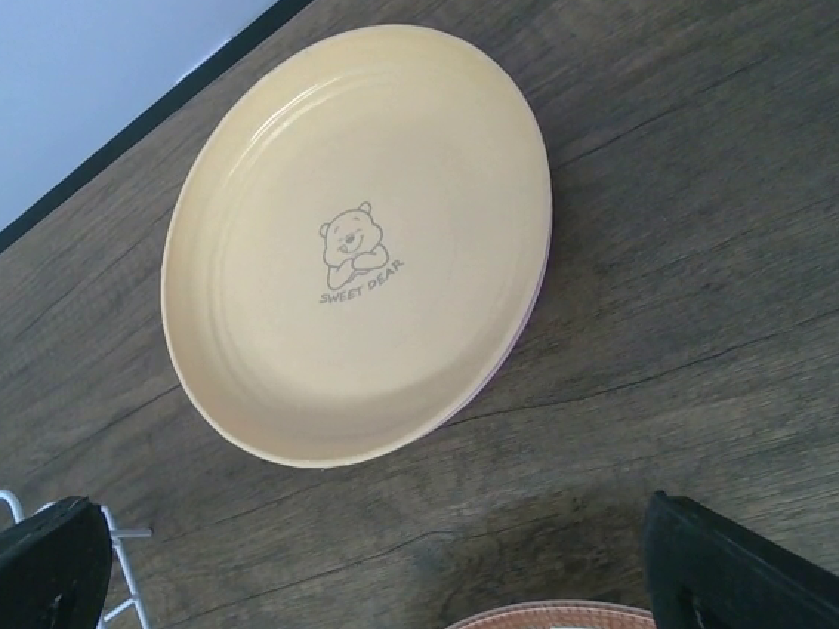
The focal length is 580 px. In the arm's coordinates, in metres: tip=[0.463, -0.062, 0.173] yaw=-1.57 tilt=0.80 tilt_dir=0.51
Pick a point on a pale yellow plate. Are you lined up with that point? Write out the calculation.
Pale yellow plate: at (357, 249)
Going straight down, the gripper lands at: (545, 493)
Error right in the image ~ -0.076 m
Error up in the image ~ 0.109 m
Image right, in the arm's axes = (cos(yaw), sin(yaw)) = (cos(-1.57), sin(-1.57)) = (0.001, -1.000)
Image up, in the arm's axes = (-sin(yaw), cos(yaw)) = (1.000, 0.001)
Move = error right * image right + error up * image up = -0.076 * (0.001, -1.000) + 0.109 * (1.000, 0.001) = (0.109, 0.076) m
Target = tip + move = (0.463, -0.062) + (0.109, 0.076) = (0.572, 0.014) m
Distance to move = sqrt(0.109**2 + 0.076**2) = 0.133 m
Lined up (within 0.02 m)? 0.133 >= 0.02, so no
